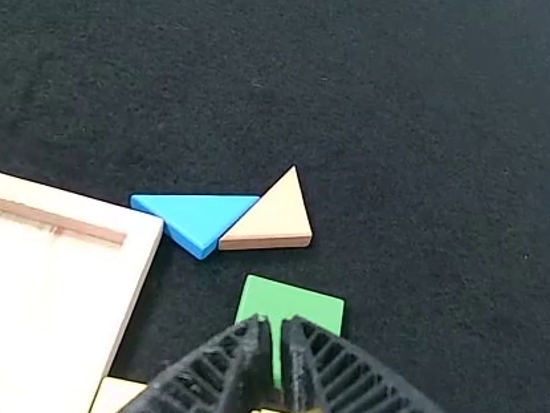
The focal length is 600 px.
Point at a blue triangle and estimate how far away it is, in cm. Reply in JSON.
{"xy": [196, 221], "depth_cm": 20.8}
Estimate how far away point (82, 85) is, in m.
0.238
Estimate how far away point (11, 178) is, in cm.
20.4
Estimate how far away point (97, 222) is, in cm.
20.1
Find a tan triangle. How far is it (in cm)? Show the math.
Position in the image: (276, 223)
Endpoints: (255, 205), (295, 246)
Span in pixels = sqrt((295 - 255)**2 + (246 - 205)**2) = 57 px
Physical span ~ 2.1 cm
Depth = focal length * physical span / span in pixels = 600 * 2.1 / 57 = 22.1 cm
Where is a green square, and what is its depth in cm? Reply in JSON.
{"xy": [271, 298], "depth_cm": 19.7}
